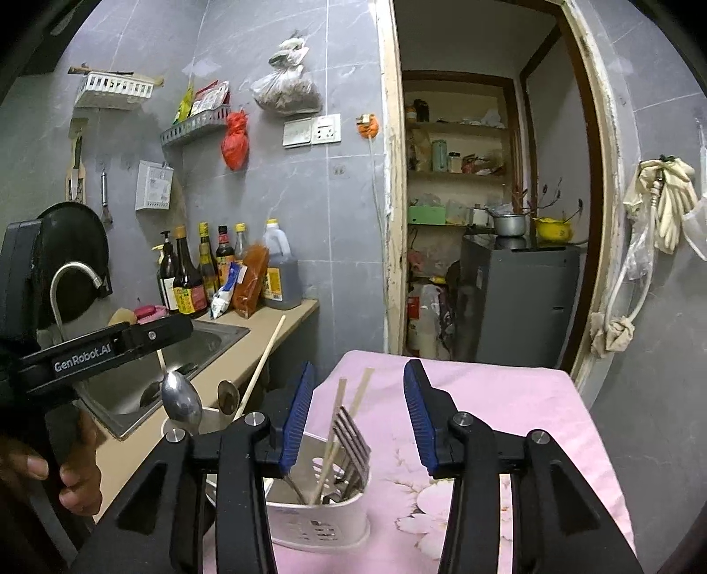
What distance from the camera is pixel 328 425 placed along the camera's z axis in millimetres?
345

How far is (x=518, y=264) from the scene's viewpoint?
966 millimetres

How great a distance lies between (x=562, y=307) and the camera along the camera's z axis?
99.0 centimetres

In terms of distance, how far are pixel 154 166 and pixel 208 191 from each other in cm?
22.7

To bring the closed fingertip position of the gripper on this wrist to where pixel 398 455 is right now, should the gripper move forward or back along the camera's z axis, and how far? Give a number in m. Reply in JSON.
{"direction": "forward", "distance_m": 0.164}

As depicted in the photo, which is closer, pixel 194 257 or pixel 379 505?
pixel 379 505

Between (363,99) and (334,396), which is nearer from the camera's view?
(334,396)

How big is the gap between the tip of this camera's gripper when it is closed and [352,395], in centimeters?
30.3

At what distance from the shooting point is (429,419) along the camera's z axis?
0.262 feet

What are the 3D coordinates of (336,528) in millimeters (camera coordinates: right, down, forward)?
(-14, 174, 149)

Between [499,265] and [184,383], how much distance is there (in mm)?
1088

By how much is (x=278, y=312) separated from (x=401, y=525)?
0.617 m

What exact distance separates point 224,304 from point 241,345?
21.2 centimetres

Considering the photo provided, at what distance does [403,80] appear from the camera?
4.961ft

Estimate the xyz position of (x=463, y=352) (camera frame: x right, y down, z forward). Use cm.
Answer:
(60.3, 30.5, 141.7)

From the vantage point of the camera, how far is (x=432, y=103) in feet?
5.306

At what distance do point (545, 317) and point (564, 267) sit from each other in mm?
249

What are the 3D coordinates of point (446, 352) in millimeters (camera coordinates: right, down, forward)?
(623, 377, 1765)

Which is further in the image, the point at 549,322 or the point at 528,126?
the point at 528,126

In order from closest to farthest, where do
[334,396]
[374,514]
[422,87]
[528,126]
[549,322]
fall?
[374,514] → [334,396] → [549,322] → [528,126] → [422,87]

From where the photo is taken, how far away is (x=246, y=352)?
0.524m

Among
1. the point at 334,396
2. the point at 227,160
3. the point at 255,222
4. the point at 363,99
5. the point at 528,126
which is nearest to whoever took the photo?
the point at 334,396

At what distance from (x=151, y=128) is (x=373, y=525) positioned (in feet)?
3.742

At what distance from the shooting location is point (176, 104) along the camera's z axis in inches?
25.29

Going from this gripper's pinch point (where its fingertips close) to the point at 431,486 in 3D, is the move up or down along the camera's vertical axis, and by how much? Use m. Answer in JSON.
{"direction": "down", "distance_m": 0.176}

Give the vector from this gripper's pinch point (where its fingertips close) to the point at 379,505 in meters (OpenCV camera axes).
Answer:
(0.024, 0.188, 0.099)

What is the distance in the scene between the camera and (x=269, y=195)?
2.439ft
